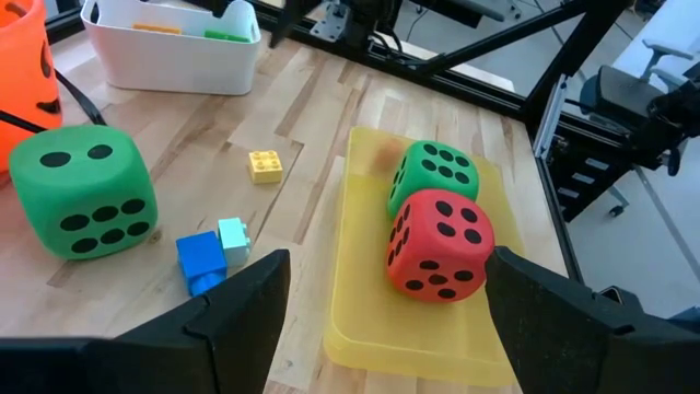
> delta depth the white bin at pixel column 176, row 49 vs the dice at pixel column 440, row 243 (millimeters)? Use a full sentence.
In this image, the white bin at pixel column 176, row 49 is behind the dice at pixel column 440, row 243 by roughly 127 mm.
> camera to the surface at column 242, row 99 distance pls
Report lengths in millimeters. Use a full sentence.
The z-distance from the camera to the surface at column 242, row 99 is 497 mm.
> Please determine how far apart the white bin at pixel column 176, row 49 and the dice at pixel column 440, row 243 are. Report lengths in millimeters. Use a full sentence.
Between the white bin at pixel column 176, row 49 and the dice at pixel column 440, row 243, the distance is 382 mm.
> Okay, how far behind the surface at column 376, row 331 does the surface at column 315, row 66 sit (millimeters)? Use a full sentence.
The camera's distance to the surface at column 315, row 66 is greater than its distance to the surface at column 376, row 331 by 296 mm.
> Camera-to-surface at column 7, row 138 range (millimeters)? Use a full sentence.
The surface at column 7, row 138 appears at a camera distance of 291 mm.
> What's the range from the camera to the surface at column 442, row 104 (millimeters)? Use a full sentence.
Relative to the camera, the surface at column 442, row 104 sits at a depth of 649 mm.
